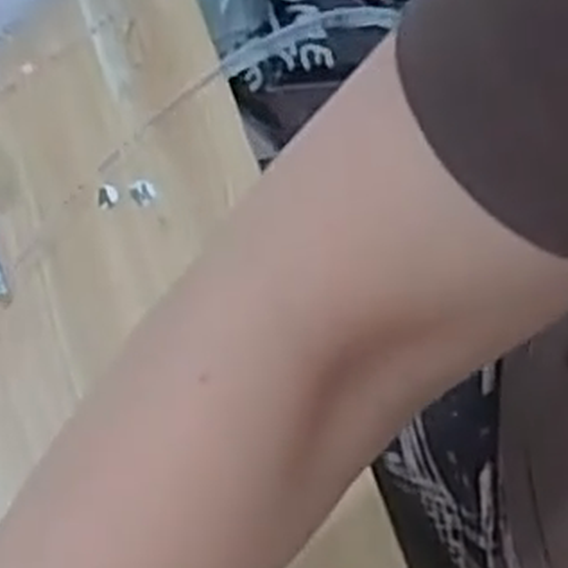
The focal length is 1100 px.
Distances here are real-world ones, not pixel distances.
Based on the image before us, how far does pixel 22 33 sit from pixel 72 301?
128mm

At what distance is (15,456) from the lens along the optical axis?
437mm

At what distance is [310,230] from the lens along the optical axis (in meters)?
0.224

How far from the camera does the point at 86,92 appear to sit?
48.8cm

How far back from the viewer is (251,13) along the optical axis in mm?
1371

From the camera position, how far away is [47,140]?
0.477 metres

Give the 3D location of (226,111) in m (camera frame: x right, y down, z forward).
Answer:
(-0.026, -0.075, 0.494)

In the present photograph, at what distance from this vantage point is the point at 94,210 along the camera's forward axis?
0.470 metres

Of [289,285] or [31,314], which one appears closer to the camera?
[289,285]

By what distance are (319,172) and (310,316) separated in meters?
0.029

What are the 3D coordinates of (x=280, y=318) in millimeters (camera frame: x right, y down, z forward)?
(-1, 7, 231)

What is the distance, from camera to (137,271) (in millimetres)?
470

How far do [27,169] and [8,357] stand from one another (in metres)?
0.083

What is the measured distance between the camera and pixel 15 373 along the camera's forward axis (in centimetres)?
44.8

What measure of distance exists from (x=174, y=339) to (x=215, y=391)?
0.018 metres

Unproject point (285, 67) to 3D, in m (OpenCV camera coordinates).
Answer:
(0.000, -0.248, 1.305)

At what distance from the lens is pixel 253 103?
4.395 feet

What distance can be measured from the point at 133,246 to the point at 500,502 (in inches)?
7.24
